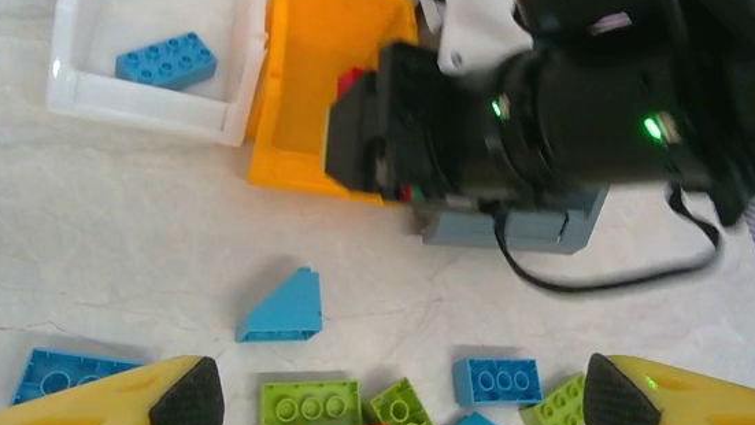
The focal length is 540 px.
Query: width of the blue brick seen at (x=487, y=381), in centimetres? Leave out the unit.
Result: 3.1
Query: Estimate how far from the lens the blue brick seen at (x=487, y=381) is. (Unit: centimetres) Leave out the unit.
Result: 39.0
